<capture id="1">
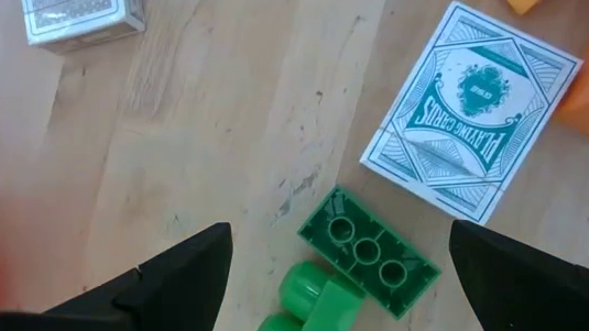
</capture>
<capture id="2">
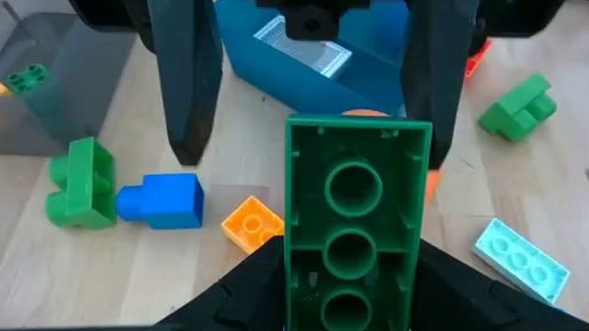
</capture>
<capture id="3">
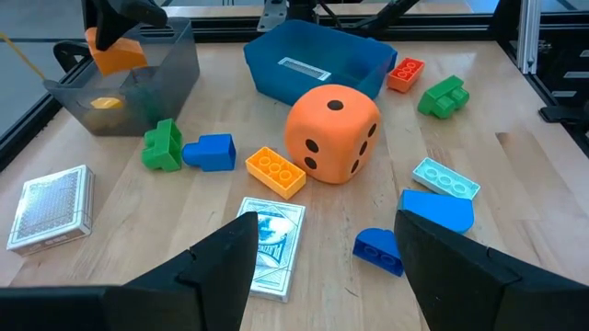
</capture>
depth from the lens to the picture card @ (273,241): 276 mm, roughly.
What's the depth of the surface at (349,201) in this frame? The camera is 324 mm from the surface at (349,201).
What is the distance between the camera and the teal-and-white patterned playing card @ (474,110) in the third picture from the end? 165 mm or so.
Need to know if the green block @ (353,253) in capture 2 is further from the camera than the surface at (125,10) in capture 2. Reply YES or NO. NO
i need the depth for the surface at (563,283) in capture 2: Roughly 253 mm from the viewpoint.
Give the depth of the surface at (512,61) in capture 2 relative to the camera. I'd say 389 mm.
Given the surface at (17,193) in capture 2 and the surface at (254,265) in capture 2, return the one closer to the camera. The surface at (254,265) in capture 2 is the nearer one.
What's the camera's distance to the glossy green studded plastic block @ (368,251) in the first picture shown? Roughly 173 mm from the viewpoint.
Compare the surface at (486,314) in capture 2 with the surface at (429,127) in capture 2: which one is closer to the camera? The surface at (486,314) in capture 2 is closer.
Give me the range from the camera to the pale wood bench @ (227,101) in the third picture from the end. Looks like 210 mm.
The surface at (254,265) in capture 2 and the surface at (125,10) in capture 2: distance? Estimated: 128 mm.
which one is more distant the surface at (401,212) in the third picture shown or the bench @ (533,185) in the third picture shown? Looks like the bench @ (533,185) in the third picture shown.
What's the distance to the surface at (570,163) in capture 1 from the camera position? That's 173 mm.
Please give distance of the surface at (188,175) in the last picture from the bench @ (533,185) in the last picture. About 397 mm.
